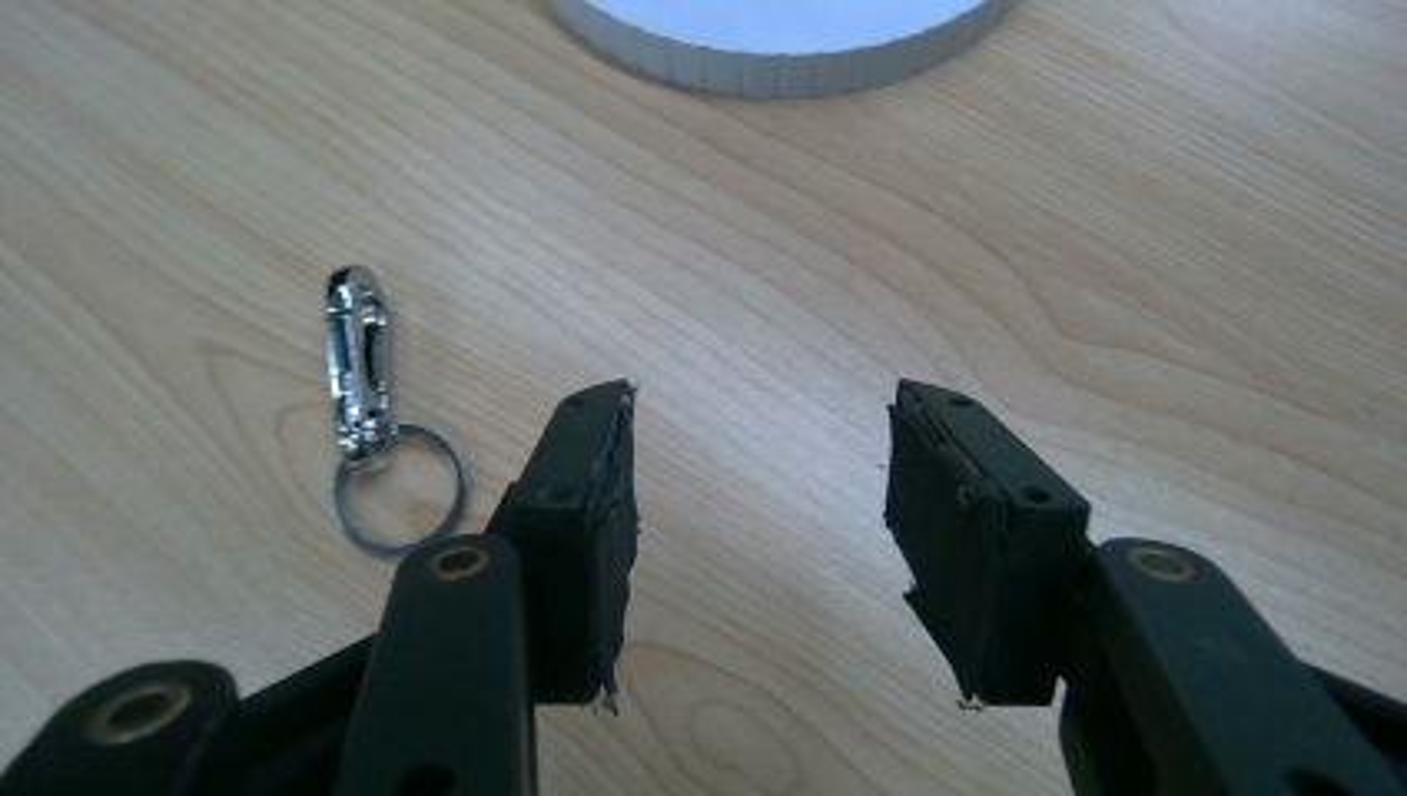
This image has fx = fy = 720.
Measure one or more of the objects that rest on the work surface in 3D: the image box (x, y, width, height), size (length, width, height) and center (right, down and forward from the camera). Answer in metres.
1. silver keychain clip: [325, 265, 143, 292]; [0.060, 0.029, 0.022]; [-0.075, 0.004, 0.161] m

